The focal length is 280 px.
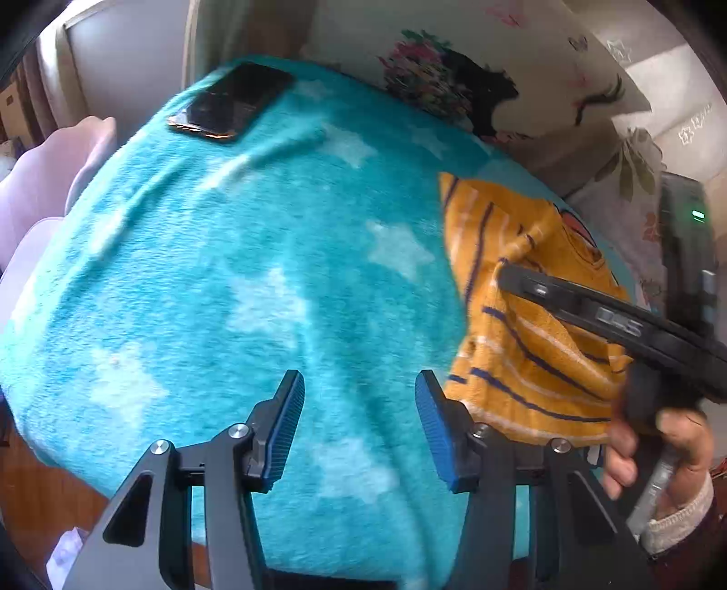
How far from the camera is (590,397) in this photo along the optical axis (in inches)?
7.32

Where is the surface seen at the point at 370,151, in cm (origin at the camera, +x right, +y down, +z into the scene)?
(1.0, -14.0, 23.1)

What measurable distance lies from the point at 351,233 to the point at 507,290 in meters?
0.12

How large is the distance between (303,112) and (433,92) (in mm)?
149

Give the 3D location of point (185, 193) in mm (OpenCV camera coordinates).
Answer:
(-127, -80, 162)

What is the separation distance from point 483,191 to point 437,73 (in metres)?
0.14

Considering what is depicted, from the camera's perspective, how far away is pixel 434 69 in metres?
0.21

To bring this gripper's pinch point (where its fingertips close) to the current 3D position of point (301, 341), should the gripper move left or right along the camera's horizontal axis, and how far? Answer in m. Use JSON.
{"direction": "left", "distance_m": 0.034}

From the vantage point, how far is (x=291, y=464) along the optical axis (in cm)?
13.4

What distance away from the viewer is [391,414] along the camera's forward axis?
160 mm

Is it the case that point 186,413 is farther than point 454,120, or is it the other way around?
point 454,120

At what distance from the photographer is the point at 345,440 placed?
14.5cm

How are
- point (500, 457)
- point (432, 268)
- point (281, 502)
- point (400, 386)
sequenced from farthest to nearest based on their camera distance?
point (432, 268) > point (400, 386) > point (281, 502) > point (500, 457)

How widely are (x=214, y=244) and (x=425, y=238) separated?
0.16 meters

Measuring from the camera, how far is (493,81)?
0.639 feet

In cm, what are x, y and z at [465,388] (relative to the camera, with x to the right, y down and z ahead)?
(6.7, 5.4, 16.3)

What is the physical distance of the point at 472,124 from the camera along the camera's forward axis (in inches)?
10.93

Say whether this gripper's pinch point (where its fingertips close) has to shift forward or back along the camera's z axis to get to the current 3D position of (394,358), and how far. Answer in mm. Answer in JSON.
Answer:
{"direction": "forward", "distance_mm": 42}

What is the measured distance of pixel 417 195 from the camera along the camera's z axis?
0.23m

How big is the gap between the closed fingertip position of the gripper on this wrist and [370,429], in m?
0.04

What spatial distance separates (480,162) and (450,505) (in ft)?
1.16

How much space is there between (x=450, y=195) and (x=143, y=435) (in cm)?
29.6

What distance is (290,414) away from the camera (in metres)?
0.09

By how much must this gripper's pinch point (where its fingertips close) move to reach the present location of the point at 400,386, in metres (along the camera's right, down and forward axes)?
(0.025, 0.017, 0.037)

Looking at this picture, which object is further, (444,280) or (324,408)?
(444,280)

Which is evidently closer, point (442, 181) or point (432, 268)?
point (432, 268)

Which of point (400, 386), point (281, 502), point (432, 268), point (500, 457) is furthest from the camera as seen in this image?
point (432, 268)
